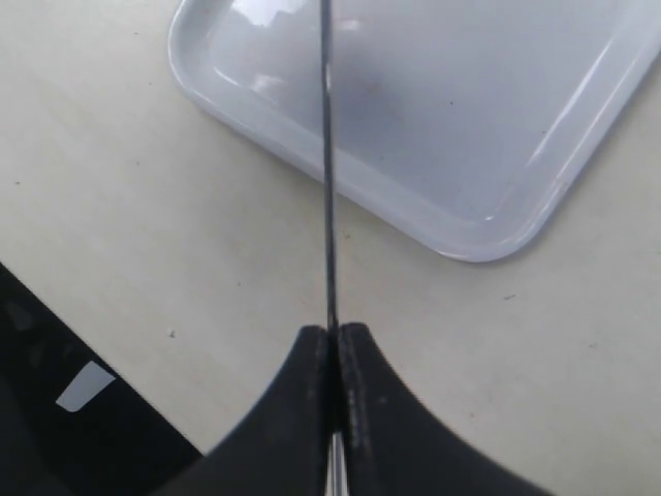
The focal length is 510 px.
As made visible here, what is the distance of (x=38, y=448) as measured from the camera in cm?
37.0

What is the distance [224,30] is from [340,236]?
0.376 feet

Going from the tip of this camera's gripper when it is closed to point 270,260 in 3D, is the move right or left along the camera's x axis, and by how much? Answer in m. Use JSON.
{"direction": "left", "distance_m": 0.031}

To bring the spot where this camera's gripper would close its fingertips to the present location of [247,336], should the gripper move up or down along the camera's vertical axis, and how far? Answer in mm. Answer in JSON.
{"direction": "down", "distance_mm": 21}

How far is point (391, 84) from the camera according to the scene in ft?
0.758

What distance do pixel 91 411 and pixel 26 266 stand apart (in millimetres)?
192

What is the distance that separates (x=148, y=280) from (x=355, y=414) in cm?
21.0

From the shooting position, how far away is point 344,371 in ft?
0.306

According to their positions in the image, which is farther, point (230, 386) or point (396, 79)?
point (230, 386)

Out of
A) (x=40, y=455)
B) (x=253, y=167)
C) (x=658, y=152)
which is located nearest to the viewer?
(x=658, y=152)

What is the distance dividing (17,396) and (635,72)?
40.5 centimetres

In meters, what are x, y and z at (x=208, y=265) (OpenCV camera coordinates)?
(-0.061, 0.019, 0.257)

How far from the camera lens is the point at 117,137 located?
26.4cm

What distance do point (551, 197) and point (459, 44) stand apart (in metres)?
0.077

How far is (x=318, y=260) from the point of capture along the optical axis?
0.799 ft

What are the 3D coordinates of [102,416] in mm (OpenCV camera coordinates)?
(-184, 154, 417)

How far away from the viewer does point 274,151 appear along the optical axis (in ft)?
0.789

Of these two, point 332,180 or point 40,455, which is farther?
point 40,455

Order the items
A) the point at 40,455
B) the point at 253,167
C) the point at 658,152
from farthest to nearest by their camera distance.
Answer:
the point at 40,455 > the point at 253,167 > the point at 658,152

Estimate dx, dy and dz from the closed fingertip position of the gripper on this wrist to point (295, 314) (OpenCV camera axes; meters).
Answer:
(-0.018, 0.009, 0.127)

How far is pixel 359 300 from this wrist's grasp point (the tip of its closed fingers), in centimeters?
12.1

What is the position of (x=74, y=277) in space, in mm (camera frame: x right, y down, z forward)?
(-136, 27, 274)

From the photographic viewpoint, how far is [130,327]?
0.268 metres

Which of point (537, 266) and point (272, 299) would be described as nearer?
point (537, 266)

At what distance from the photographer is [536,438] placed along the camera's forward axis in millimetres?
225

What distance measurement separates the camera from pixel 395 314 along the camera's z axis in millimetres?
237

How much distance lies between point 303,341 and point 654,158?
0.180 meters
